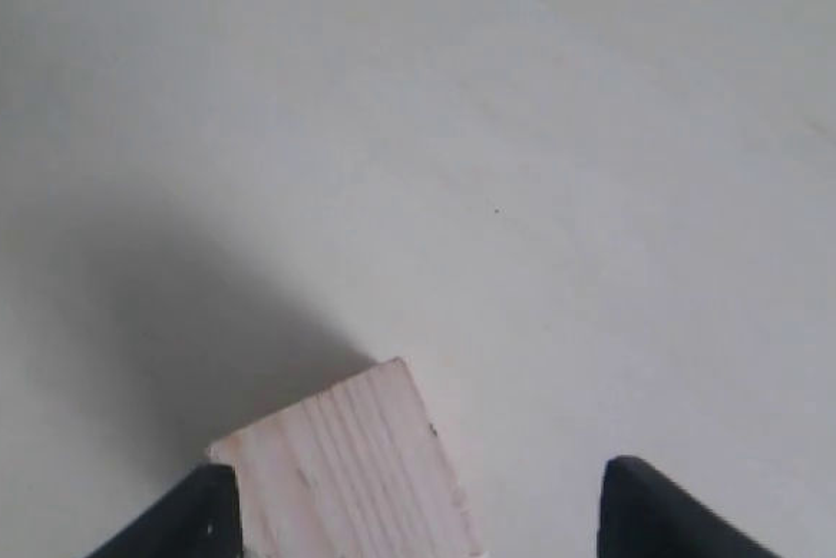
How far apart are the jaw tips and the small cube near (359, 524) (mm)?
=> 41
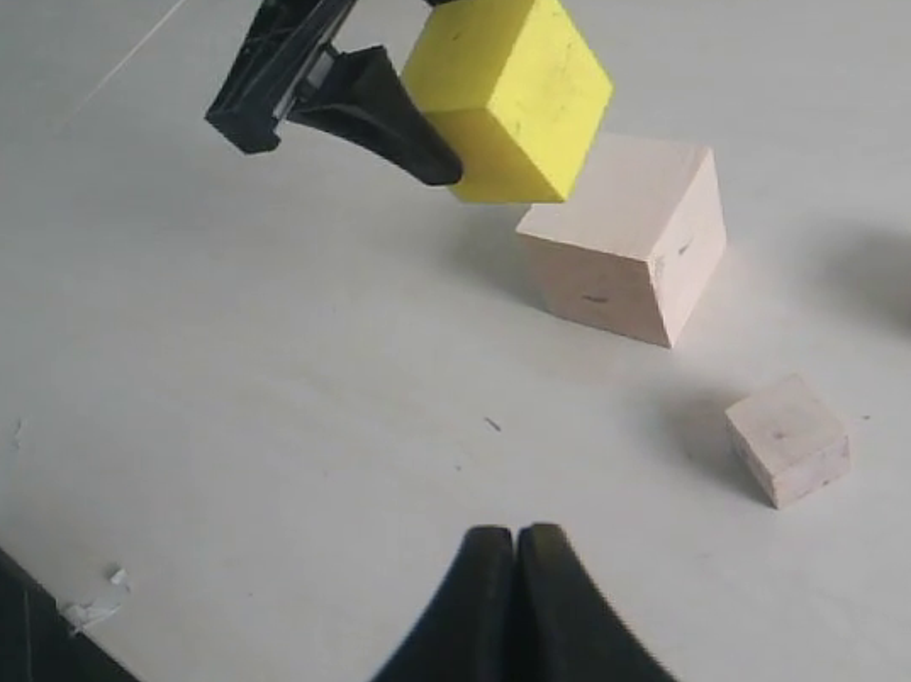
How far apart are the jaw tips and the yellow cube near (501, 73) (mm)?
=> 240
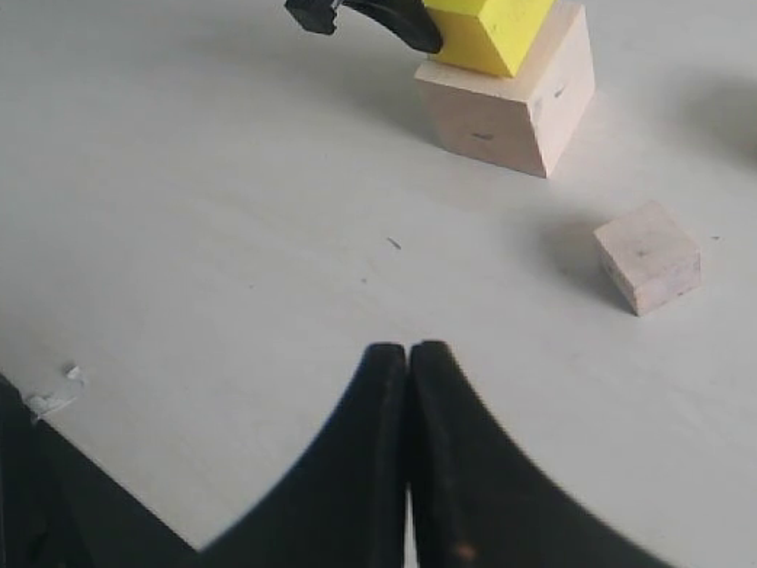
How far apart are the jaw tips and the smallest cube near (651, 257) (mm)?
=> 289
